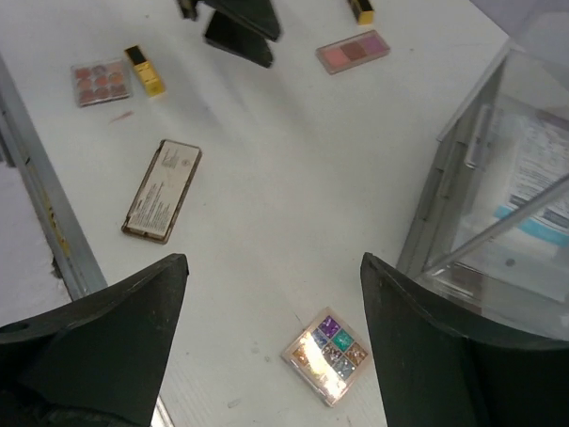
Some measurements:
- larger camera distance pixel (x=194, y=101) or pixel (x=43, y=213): pixel (x=194, y=101)
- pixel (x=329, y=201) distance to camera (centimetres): 45.2
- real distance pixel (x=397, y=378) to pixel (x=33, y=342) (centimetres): 8.7
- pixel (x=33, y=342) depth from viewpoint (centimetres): 6.2
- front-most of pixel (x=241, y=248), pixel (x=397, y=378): pixel (x=397, y=378)
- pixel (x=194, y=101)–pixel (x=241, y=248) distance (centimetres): 22.2
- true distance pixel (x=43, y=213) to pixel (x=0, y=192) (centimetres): 5.6
